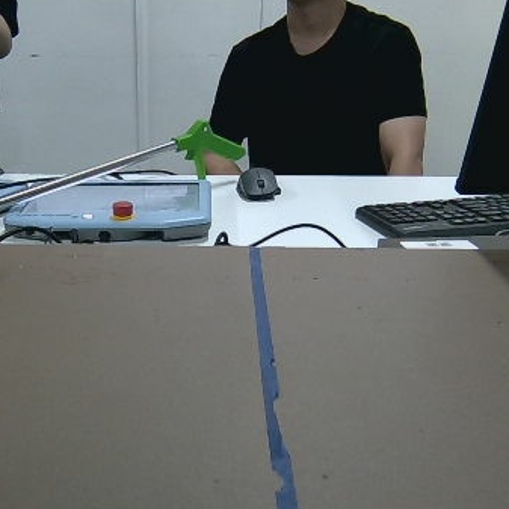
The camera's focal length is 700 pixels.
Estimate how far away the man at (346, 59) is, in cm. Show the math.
Real size ≈ 44.5 cm
Edge pixels: (227, 59), (420, 59)
Size in pixels = 420 - 227 = 193 px
Distance from the camera = focal length * real size / size in pixels = 700 * 44.5 / 193 = 161.4 cm
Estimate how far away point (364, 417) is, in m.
0.404
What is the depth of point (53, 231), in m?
0.972
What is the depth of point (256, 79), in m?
1.648
